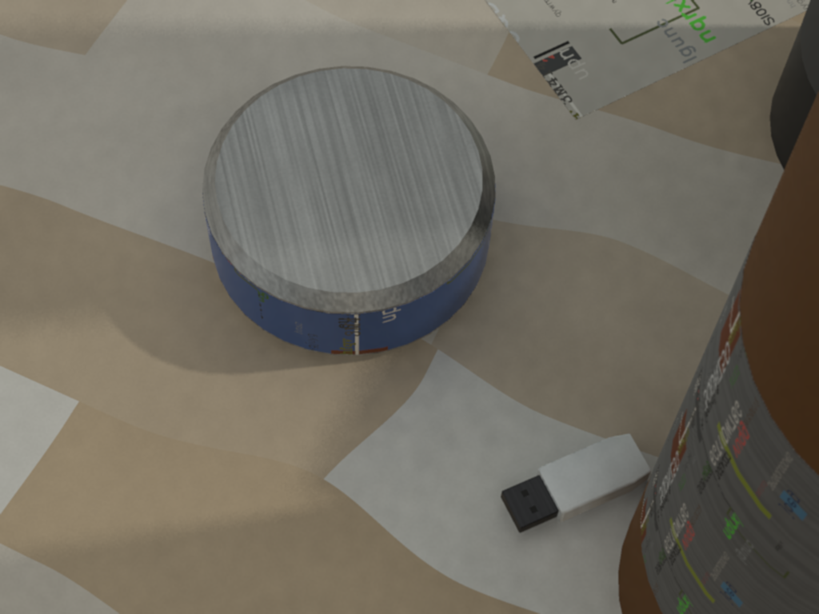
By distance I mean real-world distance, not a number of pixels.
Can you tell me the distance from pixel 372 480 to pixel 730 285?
12.6cm

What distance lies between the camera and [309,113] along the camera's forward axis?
0.439m

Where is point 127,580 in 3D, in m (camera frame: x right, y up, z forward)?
(-0.077, -0.075, 0.406)

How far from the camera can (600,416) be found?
43.3 centimetres

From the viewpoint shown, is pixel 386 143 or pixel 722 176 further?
pixel 722 176

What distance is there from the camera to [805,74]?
0.444 meters

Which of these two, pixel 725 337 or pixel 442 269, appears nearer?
pixel 725 337

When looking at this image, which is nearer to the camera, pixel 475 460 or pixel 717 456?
pixel 717 456

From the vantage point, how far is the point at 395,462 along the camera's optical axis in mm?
425

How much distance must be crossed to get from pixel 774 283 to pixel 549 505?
0.574ft

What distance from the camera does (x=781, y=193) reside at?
25.0 centimetres

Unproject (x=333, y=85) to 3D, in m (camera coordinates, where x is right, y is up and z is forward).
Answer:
(-0.023, 0.066, 0.444)

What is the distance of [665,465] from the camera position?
343 mm

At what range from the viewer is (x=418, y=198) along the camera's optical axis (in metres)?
0.426

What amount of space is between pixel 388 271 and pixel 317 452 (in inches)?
2.22

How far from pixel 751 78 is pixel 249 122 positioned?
17.0 cm

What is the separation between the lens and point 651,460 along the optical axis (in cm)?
42.7

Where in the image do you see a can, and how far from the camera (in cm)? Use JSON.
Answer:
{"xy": [349, 209], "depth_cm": 42.3}
